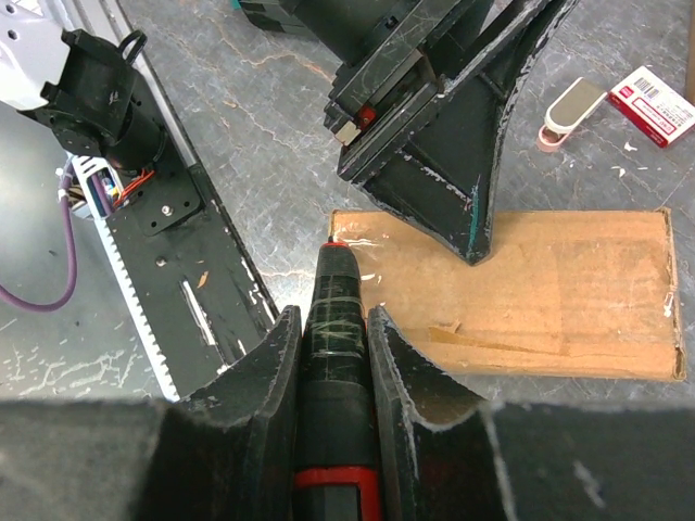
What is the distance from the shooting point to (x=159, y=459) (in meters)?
0.032

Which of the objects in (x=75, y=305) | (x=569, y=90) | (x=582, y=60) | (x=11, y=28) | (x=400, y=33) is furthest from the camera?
(x=75, y=305)

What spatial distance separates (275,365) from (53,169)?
0.548 m

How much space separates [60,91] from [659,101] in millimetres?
497

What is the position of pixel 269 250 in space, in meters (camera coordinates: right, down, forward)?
(-0.076, -0.010, 0.459)

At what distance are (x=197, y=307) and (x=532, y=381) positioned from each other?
31.2 cm

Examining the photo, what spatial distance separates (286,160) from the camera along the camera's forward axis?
1.568ft

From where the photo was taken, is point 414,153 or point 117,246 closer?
point 414,153

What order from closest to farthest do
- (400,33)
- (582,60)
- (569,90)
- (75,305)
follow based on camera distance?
(400,33) < (569,90) < (582,60) < (75,305)

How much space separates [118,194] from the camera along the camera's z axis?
498 mm

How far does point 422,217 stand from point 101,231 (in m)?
0.411

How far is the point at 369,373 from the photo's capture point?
9.1 cm

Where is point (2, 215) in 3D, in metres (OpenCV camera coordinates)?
(-0.389, -0.051, 0.521)

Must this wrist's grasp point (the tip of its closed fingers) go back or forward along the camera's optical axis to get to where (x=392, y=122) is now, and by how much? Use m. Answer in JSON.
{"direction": "forward", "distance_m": 0.023}

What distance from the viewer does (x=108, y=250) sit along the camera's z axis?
0.488 metres

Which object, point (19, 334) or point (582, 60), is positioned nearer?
point (582, 60)

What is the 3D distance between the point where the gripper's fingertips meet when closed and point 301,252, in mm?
307

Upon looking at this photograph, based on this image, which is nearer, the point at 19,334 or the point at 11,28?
the point at 11,28

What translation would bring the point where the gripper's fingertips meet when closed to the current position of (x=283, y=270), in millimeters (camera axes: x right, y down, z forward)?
(-58, -7, 302)

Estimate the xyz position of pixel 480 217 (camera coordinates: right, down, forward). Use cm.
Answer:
(6.0, -1.9, 21.1)

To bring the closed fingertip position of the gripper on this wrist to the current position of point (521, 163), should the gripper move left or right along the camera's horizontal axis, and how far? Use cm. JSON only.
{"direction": "right", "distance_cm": 16.4}

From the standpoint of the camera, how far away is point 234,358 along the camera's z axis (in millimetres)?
440

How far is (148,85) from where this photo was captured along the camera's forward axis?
52.8cm

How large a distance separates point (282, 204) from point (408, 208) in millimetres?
280

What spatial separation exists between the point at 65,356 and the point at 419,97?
460 millimetres

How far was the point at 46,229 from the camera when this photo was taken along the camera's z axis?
50.6 cm

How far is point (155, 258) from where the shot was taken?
0.470 metres
